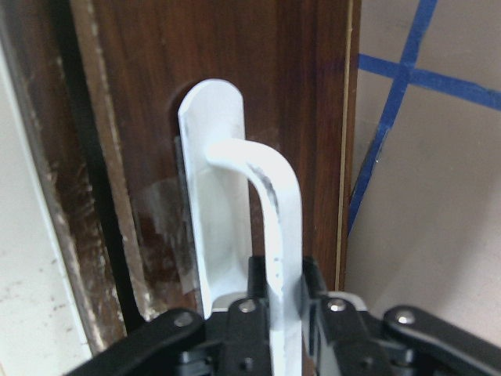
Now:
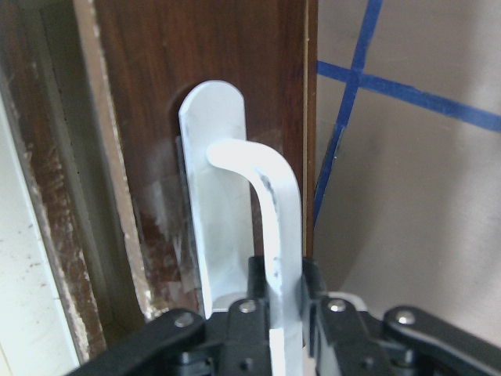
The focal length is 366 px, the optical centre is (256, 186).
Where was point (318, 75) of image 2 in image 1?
[360, 70]
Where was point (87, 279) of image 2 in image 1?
[120, 319]
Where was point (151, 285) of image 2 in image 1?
moved
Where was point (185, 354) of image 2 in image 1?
on the gripper
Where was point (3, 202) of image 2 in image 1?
[21, 235]
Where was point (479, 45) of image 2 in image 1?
out of view
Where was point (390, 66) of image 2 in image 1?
[448, 59]
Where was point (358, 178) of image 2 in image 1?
[404, 184]
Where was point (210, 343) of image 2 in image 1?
on the gripper
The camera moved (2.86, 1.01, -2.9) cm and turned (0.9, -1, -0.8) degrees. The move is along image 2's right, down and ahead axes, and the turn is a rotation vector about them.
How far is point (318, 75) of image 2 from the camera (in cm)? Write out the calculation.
Match in image 1: (360, 70)
Lens distortion: small
With the camera's turn undone = (360, 70) rotated by (-0.9, 1, 0.8) degrees = (368, 77)
Disparity in x = 368 - 318 = 50 px
Pixels from centre = 368 - 256 = 112 px
Depth = (focal length · move right - pixels from centre · move ahead) / disparity = (366 · 2.86 - 112 · (-2.9)) / 50 = (1046.76 - (-324.8)) / 50 = 1371.56 / 50 = 27.4 cm
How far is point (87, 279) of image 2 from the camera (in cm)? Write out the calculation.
Match in image 1: (120, 319)
Lens distortion: small
With the camera's turn undone = (120, 319) rotated by (-0.9, 1, 0.8) degrees = (125, 323)
Disparity in y = 323 - 279 = 44 px
Pixels from centre = 323 - 186 = 137 px
Depth = (focal length · move down - pixels from centre · move ahead) / disparity = (366 · 1.01 - 137 · (-2.9)) / 44 = (369.66 - (-397.3)) / 44 = 766.96 / 44 = 17.4 cm
